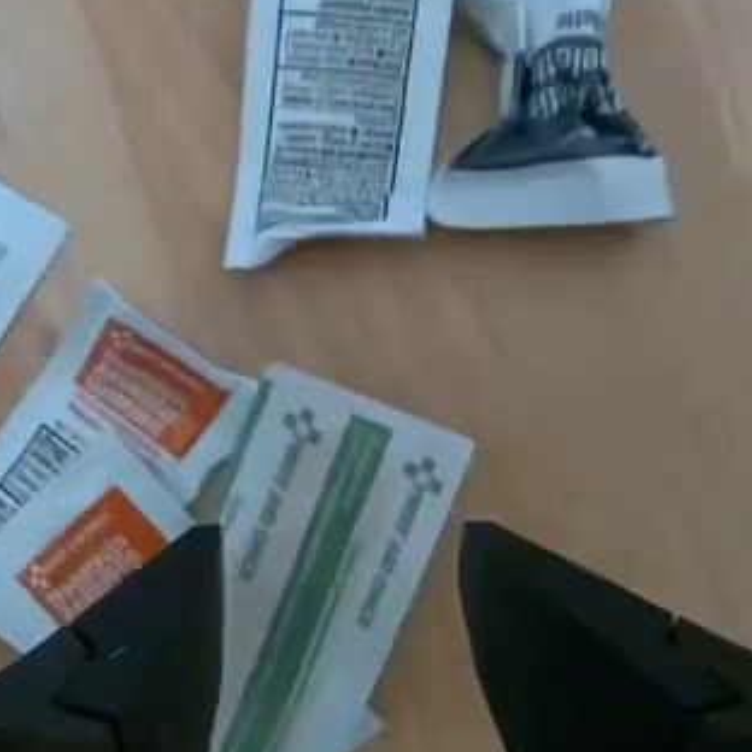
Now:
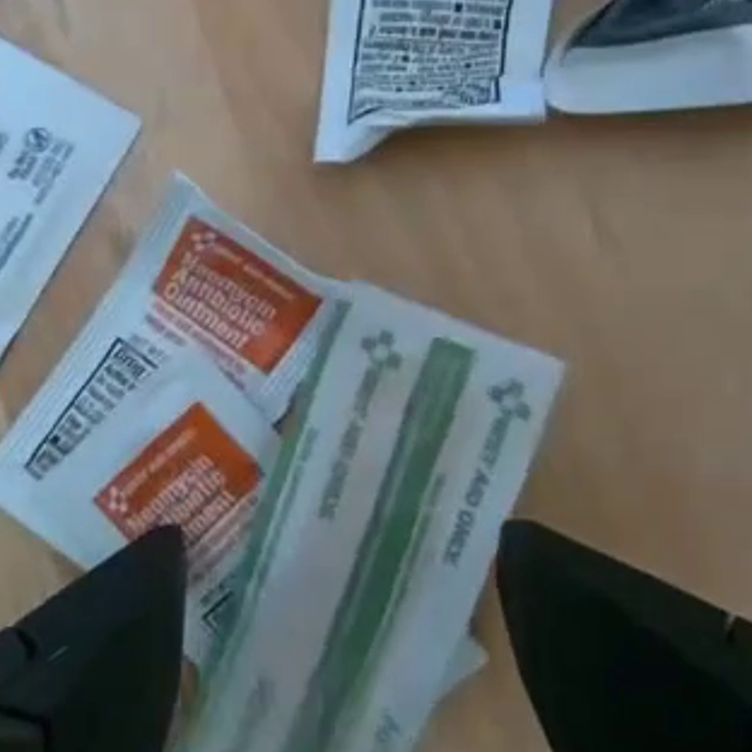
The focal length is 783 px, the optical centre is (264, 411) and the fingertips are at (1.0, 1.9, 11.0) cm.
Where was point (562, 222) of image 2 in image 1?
[451, 319]
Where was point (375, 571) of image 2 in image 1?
[289, 635]
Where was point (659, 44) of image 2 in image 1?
[526, 171]
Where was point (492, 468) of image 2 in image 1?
[405, 538]
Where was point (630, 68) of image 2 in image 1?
[503, 190]
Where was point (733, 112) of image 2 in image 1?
[594, 229]
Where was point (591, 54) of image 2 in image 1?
[470, 176]
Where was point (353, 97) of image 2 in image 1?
[260, 209]
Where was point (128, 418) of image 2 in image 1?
[52, 499]
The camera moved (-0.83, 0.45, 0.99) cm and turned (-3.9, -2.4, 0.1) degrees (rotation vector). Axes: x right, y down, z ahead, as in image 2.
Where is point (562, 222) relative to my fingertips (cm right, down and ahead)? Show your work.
Same point in image 1: (451, 319)
Lens distortion: small
Without the rotation = (451, 319) rotated by (3.9, 2.4, -0.1) degrees = (488, 263)
Shift in x = 488 − 562 = -74 px
Pixels from centre = 488 − 264 = 224 px
Depth = (focal length × move right − pixels from centre × move ahead) ÷ shift = (783 × (-0.83) − 224 × 0.99) ÷ (-74) = (-649.89 − 221.76) ÷ (-74) = -871.65 ÷ (-74) = 11.8 cm
Right of the camera = (x − centre x) × depth ÷ focal length = (562 − 264) × 11.8 ÷ 783 = 4.5 cm
Down from the camera = (y − centre y) × depth ÷ focal length = (222 − 411) × 11.8 ÷ 783 = -2.8 cm
From the fingertips = (right, down, depth) − fingertips = (4.5, -2.8, 11.8) − (1.0, 1.9, 11.0) = (3.5, -4.7, 0.8) cm
Would the fingertips close on that exact spot? no
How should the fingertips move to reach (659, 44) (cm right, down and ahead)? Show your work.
Same point in image 1: (526, 171)
Lens distortion: small
Without the rotation = (526, 171) rotated by (3.9, 2.4, -0.1) degrees = (569, 107)
Shift in x = 569 − 659 = -90 px
Pixels from centre = 569 − 264 = 305 px
Depth = (focal length × move right − pixels from centre × move ahead) ÷ shift = (783 × (-0.83) − 305 × 0.99) ÷ (-90) = (-649.89 − 301.95) ÷ (-90) = -951.84 ÷ (-90) = 10.6 cm
Right of the camera = (x − centre x) × depth ÷ focal length = (659 − 264) × 10.6 ÷ 783 = 5.3 cm
Down from the camera = (y − centre y) × depth ÷ focal length = (44 − 411) × 10.6 ÷ 783 = -5.0 cm
From the fingertips = (right, down, depth) − fingertips = (5.3, -5.0, 10.6) − (1.0, 1.9, 11.0) = (4.3, -6.9, -0.4) cm
Would the fingertips close on that exact spot? no
